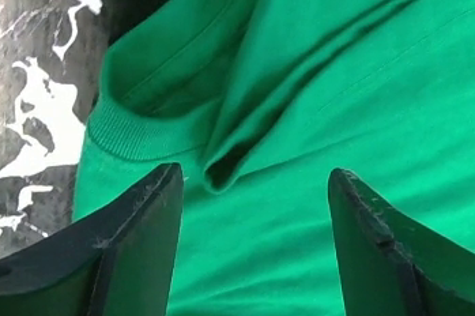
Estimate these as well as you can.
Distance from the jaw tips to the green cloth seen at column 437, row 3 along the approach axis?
~2.4 inches
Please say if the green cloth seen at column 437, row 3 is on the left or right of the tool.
right
